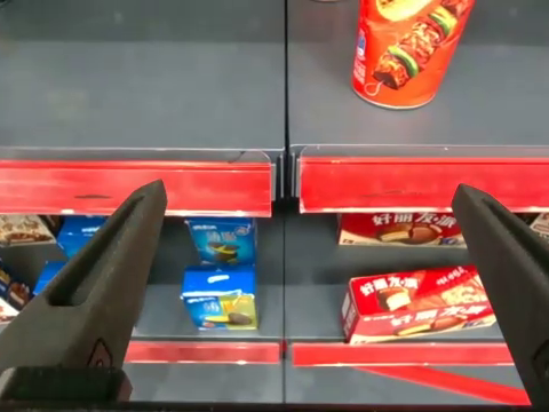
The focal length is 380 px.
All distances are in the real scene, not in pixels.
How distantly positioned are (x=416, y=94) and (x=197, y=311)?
403mm

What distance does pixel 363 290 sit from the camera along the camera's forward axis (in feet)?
1.647

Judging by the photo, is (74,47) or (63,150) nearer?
(63,150)

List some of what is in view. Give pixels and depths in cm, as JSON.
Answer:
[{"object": "red can", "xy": [407, 47], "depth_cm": 23.8}]

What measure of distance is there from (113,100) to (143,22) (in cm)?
11.8

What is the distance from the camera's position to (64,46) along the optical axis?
1.121ft

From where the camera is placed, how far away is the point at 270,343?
1.868 feet

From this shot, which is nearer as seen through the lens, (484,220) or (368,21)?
(484,220)

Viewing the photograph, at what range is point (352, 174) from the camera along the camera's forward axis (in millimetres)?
250

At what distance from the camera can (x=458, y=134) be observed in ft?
0.829

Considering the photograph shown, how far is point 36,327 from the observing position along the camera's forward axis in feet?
0.235

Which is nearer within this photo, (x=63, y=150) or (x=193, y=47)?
(x=63, y=150)

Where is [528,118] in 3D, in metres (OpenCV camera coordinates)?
(0.183, -0.063, 0.260)

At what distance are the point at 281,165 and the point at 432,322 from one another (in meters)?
0.392

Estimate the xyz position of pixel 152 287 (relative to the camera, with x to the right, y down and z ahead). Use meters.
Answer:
(-0.199, 0.134, 0.620)

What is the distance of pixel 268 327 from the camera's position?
0.580 metres

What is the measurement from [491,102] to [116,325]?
0.956 ft

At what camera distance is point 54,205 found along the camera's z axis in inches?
10.66
